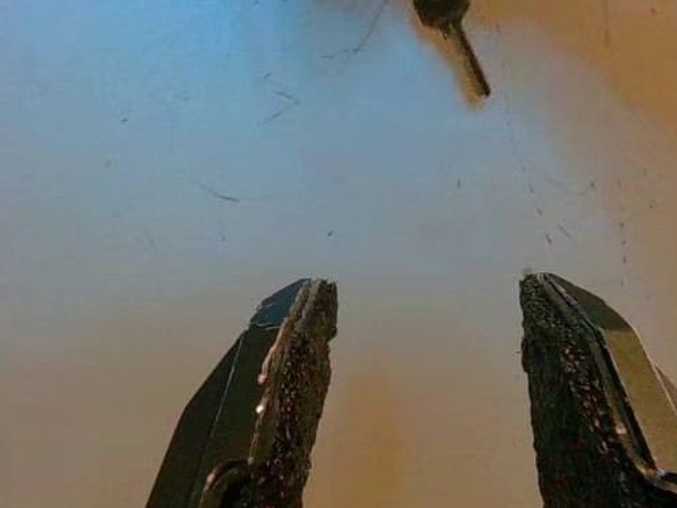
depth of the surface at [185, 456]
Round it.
3 inches

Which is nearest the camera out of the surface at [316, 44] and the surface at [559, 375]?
the surface at [559, 375]

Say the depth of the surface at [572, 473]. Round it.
3 inches

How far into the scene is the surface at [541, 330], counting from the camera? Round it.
4 inches

